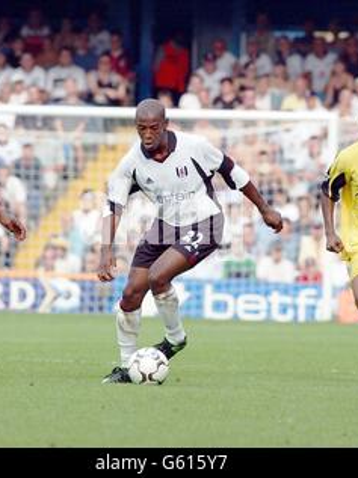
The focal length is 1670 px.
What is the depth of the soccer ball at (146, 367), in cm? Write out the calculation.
Endpoints: (128, 366), (169, 366)
Real span ~ 30.0 cm
Apparent span = 169 - 128 = 41 px
Depth = focal length * real span / apparent span = 1670 * 30.0 / 41 = 1222.0 cm
